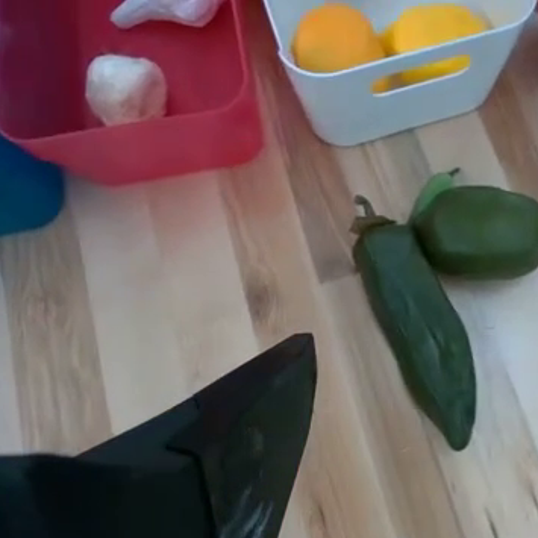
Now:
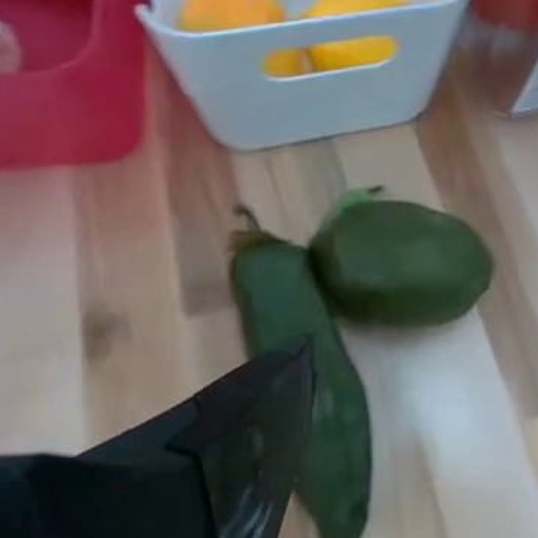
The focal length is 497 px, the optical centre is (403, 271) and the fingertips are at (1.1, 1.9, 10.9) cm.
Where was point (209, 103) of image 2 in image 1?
[325, 116]
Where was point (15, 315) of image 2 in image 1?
[196, 288]
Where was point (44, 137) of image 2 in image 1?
[201, 152]
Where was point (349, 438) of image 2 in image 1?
[458, 366]
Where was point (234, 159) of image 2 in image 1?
[337, 153]
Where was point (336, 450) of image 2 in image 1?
[450, 376]
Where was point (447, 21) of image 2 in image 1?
[512, 37]
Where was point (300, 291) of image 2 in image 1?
[412, 261]
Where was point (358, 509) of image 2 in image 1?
[469, 412]
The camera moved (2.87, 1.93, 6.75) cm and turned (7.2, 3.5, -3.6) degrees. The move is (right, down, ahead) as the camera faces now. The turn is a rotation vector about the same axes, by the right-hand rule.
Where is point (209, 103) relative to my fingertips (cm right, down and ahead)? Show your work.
Match in image 1: (325, 116)
Lens distortion: small
With the camera's turn undone = (325, 116) rotated by (-7.2, -3.5, 3.6) degrees = (304, 176)
Shift in x = 304 - 209 = 95 px
Pixels from centre = 304 - 403 = -99 px
Depth = (focal length × move right - pixels from centre × move ahead) / shift = (497 × 2.87 - (-99) × 6.75) / 95 = (1426.39 - (-668.25)) / 95 = 2094.64 / 95 = 22.0 cm
Right of the camera = (x - centre x) × depth / focal length = (209 - 403) × 22.0 / 497 = -8.6 cm
Down from the camera = (y - centre y) × depth / focal length = (103 - 271) × 22.0 / 497 = -7.4 cm
From the fingertips = (right, down, depth) - fingertips = (-8.6, -7.4, 22.0) - (1.1, 1.9, 10.9) = (-9.7, -9.3, 11.1) cm
Between the fingers? no
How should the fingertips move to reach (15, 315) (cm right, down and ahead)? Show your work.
Match in image 1: (196, 288)
Lens distortion: small
With the camera's turn undone = (196, 288) rotated by (-7.2, -3.5, 3.6) degrees = (154, 338)
Shift in x = 154 - 15 = 139 px
Pixels from centre = 154 - 403 = -249 px
Depth = (focal length × move right - pixels from centre × move ahead) / shift = (497 × 2.87 - (-249) × 6.75) / 139 = (1426.39 - (-1680.75)) / 139 = 3107.14 / 139 = 22.4 cm
Right of the camera ≈ -17.8 cm
Down from the camera ≈ 2.0 cm
From the fingertips = (right, down, depth) - fingertips = (-17.8, 2.0, 22.4) - (1.1, 1.9, 10.9) = (-18.9, 0.1, 11.5) cm
Between the fingers? no
